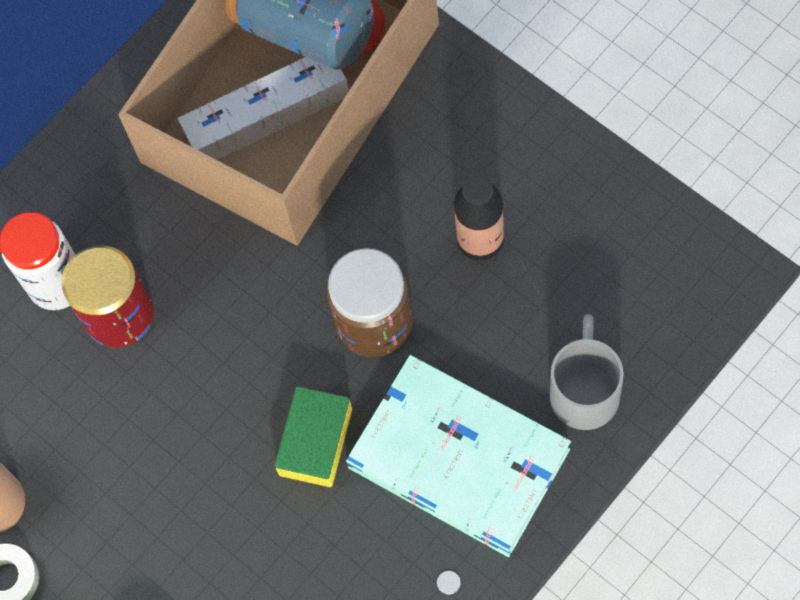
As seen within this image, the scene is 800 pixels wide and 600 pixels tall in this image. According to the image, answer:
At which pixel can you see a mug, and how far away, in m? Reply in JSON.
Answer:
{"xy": [586, 381], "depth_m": 1.924}

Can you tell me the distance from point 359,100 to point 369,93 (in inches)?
0.94

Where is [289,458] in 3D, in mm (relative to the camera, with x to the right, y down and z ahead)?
(-110, 158, 1882)

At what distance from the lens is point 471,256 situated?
6.479 feet

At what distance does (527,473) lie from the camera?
1868 millimetres

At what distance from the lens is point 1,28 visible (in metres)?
2.435

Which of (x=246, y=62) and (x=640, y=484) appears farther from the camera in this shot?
(x=640, y=484)

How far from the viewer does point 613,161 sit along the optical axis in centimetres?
201.0

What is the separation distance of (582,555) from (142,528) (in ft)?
2.790

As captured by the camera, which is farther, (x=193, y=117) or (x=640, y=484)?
(x=640, y=484)

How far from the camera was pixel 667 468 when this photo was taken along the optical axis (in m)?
2.609

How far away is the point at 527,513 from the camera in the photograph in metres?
1.854

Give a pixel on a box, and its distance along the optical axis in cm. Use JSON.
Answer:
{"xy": [263, 107], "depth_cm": 200.6}

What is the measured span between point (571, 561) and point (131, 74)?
942 mm

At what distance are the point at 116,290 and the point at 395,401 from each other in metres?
0.300

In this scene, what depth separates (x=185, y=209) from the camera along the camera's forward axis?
79.59 inches

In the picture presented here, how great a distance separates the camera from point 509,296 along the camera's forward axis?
1965 millimetres

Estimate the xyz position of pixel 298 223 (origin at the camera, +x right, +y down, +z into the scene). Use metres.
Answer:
(-0.106, -0.080, 1.965)

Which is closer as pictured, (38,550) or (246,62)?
(38,550)
